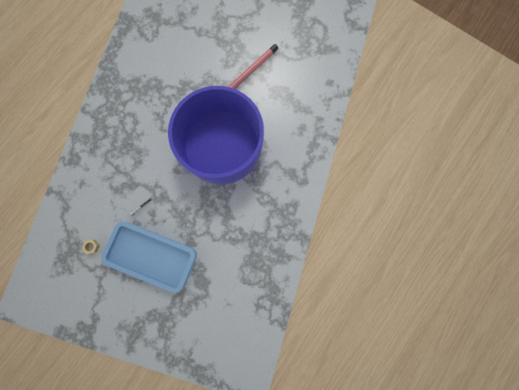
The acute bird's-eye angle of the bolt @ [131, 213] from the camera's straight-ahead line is 51 degrees.
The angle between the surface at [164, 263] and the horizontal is 0 degrees.
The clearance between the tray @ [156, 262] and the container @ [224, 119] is 8cm.
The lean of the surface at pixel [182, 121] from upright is 3 degrees.
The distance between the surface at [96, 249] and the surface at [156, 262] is 8cm.
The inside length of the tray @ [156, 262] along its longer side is 10cm.
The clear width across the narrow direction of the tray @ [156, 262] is 5cm.
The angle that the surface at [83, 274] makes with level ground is 0 degrees.
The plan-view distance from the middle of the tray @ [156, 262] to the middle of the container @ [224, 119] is 17cm.
